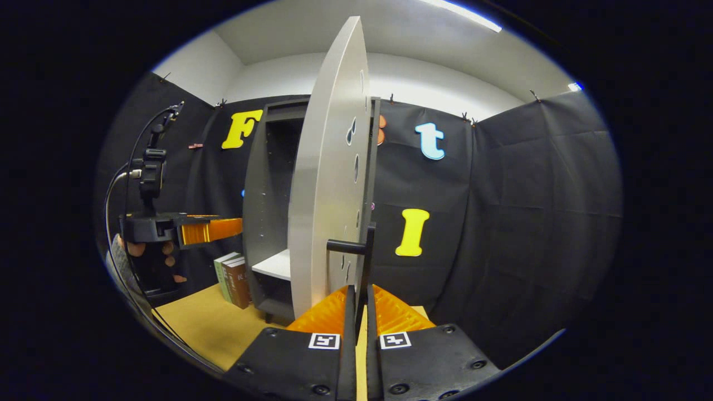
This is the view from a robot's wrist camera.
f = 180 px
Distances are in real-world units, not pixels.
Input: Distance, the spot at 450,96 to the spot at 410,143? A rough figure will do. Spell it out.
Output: sixty-eight centimetres
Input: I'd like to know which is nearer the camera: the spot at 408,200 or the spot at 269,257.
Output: the spot at 269,257
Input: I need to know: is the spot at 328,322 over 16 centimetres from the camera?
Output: no
